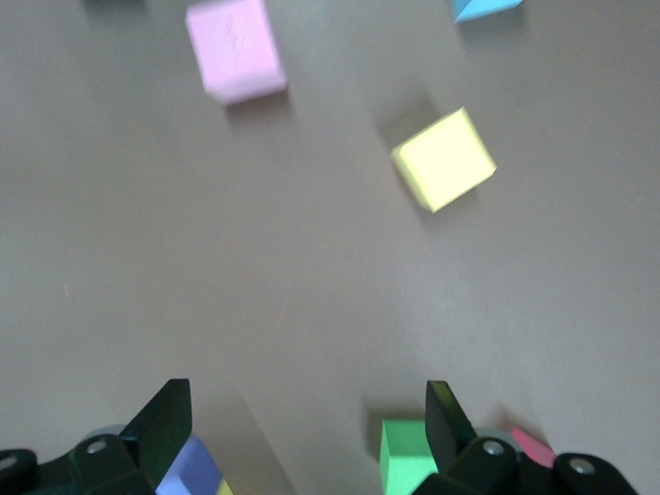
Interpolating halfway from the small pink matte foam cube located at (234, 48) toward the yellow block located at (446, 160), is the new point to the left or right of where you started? Right
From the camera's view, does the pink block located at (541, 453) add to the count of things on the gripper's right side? Yes
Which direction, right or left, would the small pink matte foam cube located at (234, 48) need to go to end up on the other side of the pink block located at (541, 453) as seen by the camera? Right
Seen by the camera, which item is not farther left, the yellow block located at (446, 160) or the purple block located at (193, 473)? The yellow block
